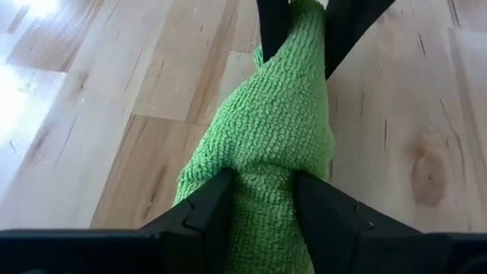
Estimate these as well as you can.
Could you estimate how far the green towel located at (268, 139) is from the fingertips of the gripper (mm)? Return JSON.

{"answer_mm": 21}

